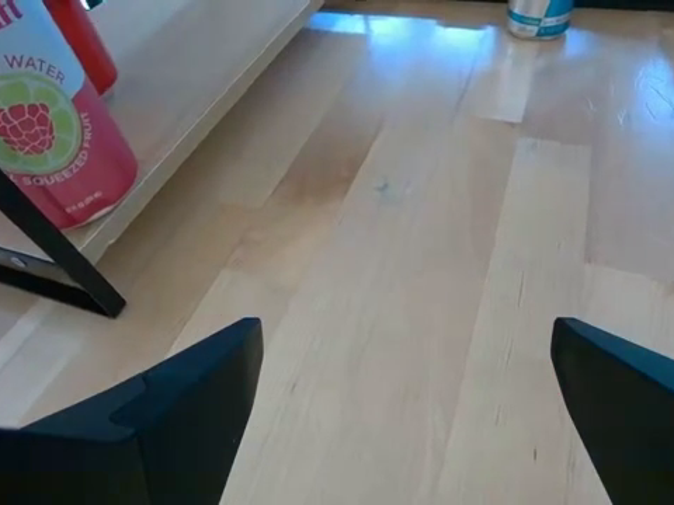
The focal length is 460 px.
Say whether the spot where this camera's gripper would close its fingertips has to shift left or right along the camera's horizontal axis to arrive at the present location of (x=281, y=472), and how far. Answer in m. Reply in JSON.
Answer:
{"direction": "left", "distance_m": 0.038}

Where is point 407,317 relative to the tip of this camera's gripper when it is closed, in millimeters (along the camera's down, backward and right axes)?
(12, -114, 20)

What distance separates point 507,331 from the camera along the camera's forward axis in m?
0.211

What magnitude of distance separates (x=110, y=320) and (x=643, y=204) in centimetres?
30.1

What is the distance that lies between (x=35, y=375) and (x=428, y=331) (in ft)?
0.641

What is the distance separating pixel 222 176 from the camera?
31.1cm

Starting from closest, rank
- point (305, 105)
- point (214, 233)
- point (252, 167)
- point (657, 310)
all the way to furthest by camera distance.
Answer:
1. point (657, 310)
2. point (214, 233)
3. point (252, 167)
4. point (305, 105)

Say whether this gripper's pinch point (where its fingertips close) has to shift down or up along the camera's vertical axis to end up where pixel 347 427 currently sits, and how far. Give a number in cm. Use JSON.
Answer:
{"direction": "down", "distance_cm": 5.5}

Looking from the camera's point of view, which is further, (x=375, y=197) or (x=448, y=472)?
(x=375, y=197)

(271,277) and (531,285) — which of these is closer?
(531,285)

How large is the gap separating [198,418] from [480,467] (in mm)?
141

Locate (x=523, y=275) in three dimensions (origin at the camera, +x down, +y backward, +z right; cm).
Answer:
(1.2, -22.9, 9.6)

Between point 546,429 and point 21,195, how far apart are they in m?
0.231

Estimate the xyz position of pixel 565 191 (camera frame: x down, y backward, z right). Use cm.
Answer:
(-3.6, -26.2, 13.5)

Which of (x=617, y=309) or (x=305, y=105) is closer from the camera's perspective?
(x=617, y=309)

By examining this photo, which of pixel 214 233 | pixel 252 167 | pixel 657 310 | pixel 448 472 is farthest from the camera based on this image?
pixel 252 167

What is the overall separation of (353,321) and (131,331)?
0.115m

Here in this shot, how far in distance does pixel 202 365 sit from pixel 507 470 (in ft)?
0.481

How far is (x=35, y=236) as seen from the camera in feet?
0.641

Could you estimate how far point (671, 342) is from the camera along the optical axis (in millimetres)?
196

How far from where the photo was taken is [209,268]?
26.0 centimetres

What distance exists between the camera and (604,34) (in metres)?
0.367

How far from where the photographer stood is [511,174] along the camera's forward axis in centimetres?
27.6

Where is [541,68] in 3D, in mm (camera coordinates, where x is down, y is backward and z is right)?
(-144, -346, 159)

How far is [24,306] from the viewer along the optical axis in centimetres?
26.0

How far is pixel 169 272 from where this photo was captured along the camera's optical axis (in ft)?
0.860

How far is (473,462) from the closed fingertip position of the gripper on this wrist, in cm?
10.1
